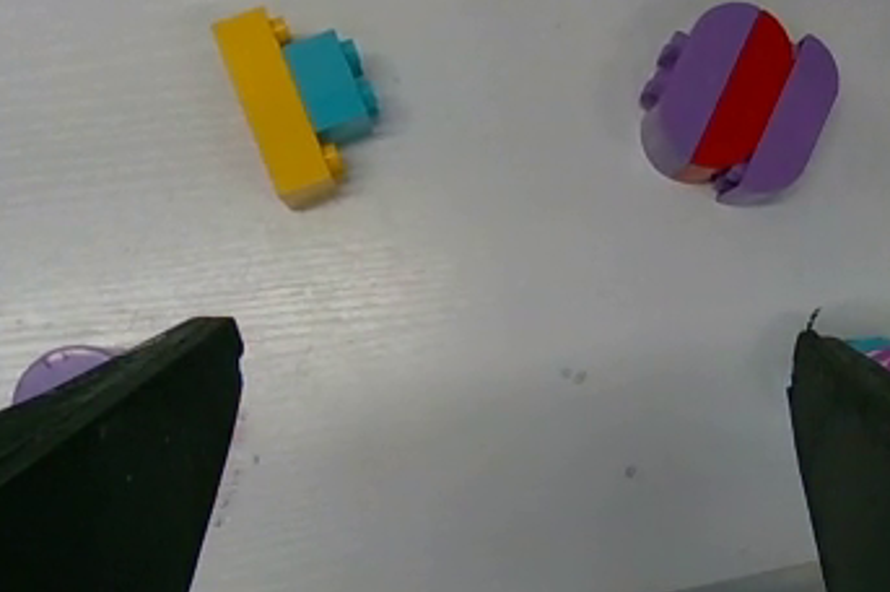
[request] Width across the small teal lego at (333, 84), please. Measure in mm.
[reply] Roughly 23 mm.
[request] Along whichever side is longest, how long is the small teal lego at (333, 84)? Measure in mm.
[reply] Roughly 37 mm.
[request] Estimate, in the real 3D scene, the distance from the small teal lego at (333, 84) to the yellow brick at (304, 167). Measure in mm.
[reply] Roughly 30 mm.
